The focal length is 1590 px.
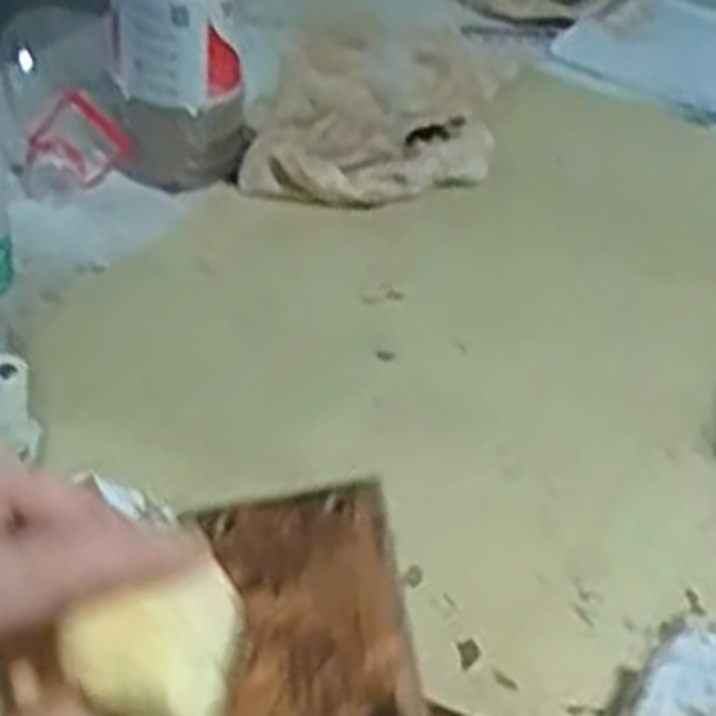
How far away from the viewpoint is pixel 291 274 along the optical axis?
964 millimetres

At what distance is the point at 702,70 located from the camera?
128.5 centimetres

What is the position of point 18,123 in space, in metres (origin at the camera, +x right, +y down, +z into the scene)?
(-0.219, -0.149, 1.041)

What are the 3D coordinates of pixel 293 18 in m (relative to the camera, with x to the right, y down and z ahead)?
(-0.048, -0.252, 1.213)

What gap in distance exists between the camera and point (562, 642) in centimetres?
77.1

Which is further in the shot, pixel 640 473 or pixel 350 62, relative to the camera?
pixel 350 62

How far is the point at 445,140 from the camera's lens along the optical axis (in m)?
1.09

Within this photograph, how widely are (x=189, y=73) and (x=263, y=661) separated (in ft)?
2.13

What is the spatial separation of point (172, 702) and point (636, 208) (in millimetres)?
728

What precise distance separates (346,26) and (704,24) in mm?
321

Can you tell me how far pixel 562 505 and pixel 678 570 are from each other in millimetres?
71

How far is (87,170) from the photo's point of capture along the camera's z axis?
42.10 inches

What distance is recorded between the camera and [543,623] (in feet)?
2.56

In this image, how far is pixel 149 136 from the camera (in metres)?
1.05

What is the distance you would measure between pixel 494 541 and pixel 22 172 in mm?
420

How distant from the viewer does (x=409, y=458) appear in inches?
33.34

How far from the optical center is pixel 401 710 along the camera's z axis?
402mm

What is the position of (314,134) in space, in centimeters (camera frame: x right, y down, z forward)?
(-2.9, -14.7, 107.2)

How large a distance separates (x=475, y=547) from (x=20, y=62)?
47.8 cm
